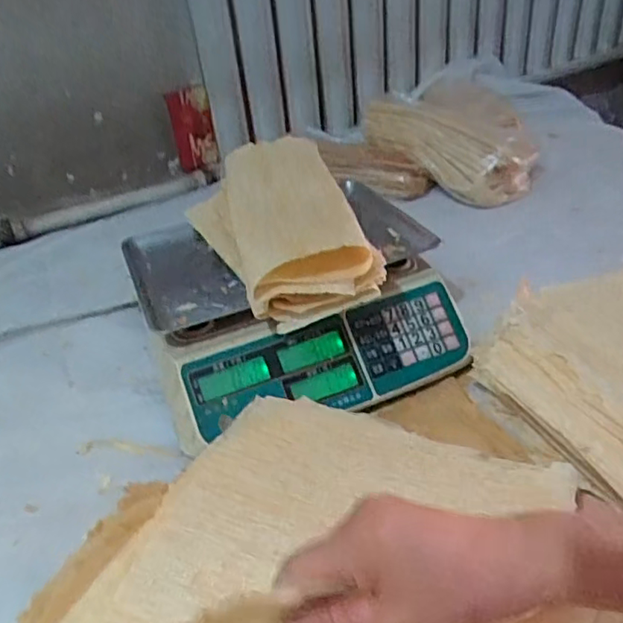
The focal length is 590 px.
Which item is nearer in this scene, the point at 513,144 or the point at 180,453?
the point at 180,453

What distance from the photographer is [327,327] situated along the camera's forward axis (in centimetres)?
61.9

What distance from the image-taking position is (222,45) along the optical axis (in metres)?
1.086

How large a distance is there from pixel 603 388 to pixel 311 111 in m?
0.887

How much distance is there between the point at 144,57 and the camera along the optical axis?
1.074 metres

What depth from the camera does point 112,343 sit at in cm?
75.8

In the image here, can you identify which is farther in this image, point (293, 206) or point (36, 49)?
point (36, 49)

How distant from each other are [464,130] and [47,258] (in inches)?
28.08

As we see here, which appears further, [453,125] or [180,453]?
[453,125]

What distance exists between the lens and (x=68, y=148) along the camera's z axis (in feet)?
3.587

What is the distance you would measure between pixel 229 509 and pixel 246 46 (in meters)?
0.908

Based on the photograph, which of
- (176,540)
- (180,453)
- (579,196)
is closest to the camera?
(176,540)

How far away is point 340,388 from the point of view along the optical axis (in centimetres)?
60.8

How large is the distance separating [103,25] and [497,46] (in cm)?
92.0

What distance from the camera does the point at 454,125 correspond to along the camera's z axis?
1.024 metres

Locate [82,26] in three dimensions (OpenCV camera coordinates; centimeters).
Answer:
(-39.1, -48.6, 101.3)

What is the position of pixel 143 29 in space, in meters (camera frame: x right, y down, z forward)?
(-0.298, -0.500, 1.055)

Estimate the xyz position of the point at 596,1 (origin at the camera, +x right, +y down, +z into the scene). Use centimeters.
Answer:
(80.1, -87.0, 167.1)

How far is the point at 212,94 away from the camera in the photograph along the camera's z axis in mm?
1143

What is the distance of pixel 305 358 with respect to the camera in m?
0.611

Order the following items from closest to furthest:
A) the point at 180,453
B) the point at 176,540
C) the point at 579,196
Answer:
the point at 176,540, the point at 180,453, the point at 579,196

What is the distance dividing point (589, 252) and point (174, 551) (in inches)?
26.56

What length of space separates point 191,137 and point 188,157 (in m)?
0.041
